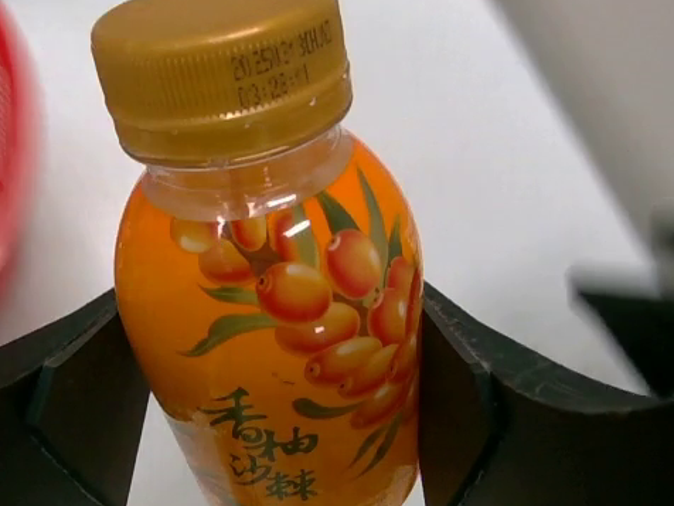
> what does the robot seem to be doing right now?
picking up a bottle of juice
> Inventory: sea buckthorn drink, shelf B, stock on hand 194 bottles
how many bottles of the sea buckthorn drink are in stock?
194 bottles
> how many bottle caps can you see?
one
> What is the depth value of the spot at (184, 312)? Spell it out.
nine centimetres
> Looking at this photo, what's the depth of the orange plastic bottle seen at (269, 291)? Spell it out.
eight centimetres
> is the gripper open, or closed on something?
closed on something
